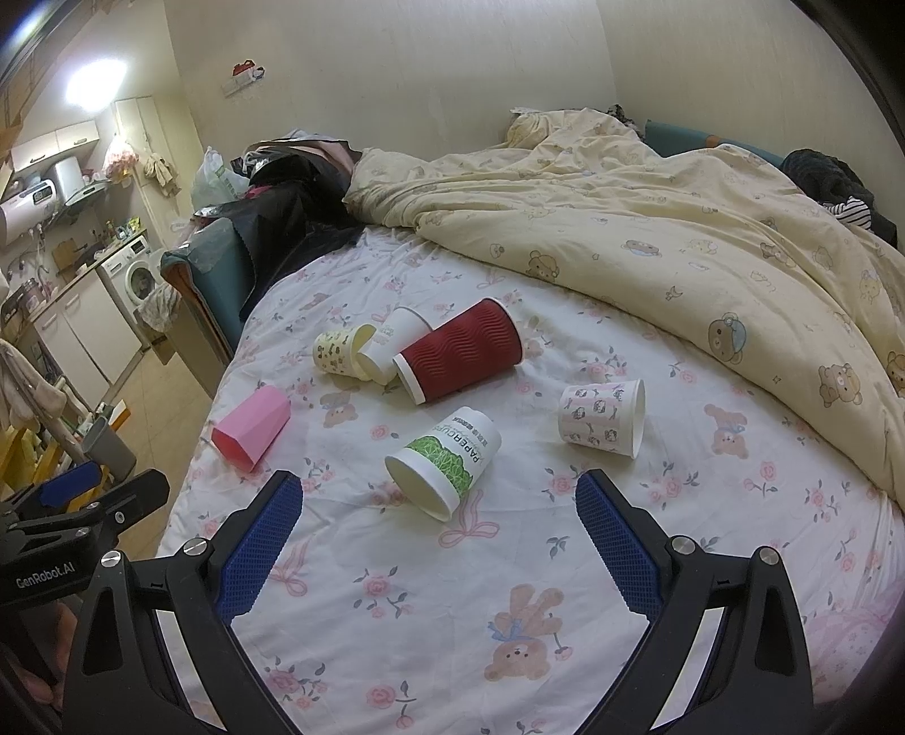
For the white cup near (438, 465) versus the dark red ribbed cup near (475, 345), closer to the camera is the white cup.
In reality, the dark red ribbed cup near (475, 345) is 7.1 cm wide.
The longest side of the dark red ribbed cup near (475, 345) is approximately 13.1 cm.
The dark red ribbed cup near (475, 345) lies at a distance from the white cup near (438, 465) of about 15.0 cm.
